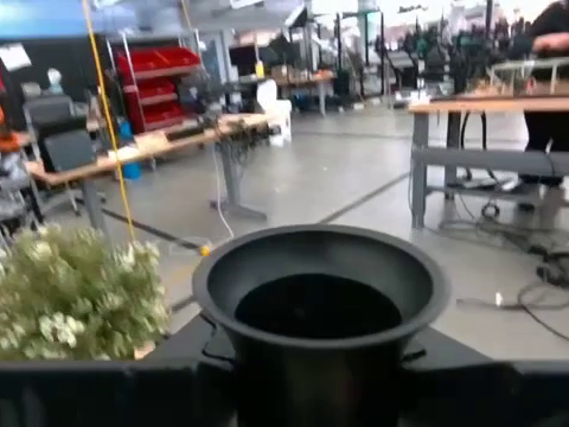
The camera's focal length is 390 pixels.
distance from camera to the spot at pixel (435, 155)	236.4 centimeters
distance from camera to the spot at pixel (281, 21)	558.8 centimeters
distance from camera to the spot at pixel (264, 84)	520.2 centimeters
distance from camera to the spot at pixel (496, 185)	249.2 centimeters
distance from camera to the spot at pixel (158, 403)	3.4 centimeters
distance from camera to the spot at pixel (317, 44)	582.9 centimeters
